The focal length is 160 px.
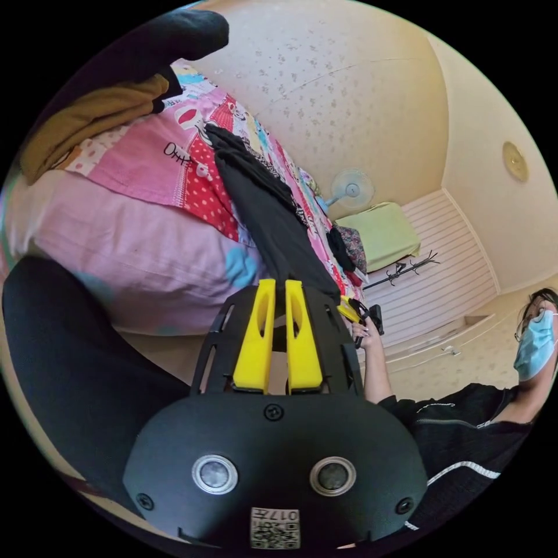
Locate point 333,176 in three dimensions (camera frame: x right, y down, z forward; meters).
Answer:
(0.676, -1.366, 1.749)

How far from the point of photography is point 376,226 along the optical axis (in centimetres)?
225.0

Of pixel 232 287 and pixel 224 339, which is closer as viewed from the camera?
pixel 224 339

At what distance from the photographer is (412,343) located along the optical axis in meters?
2.05

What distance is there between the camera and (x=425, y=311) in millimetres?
1993

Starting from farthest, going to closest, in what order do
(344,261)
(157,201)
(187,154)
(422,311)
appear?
(422,311) > (344,261) > (187,154) > (157,201)

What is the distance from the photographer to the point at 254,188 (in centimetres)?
36.1

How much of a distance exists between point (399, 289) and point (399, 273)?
40.0cm

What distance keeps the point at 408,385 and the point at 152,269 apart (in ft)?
4.78

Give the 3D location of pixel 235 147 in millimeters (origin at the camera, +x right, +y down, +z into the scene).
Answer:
(-123, -376, 349)

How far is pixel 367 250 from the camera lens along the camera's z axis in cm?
221.1

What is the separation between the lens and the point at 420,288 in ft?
6.83

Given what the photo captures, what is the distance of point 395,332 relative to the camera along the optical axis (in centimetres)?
225.3

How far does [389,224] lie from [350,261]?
73.15 inches

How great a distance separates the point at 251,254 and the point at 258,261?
0.02 meters

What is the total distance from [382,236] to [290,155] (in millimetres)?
1757

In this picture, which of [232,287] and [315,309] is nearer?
[315,309]

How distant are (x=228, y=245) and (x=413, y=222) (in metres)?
3.36

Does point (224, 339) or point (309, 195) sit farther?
point (309, 195)

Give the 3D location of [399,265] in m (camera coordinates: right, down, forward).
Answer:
(1.788, -0.282, 2.089)

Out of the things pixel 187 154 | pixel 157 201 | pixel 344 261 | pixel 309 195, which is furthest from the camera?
pixel 309 195

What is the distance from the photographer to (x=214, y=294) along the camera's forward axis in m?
0.22

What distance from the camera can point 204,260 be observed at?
188 mm
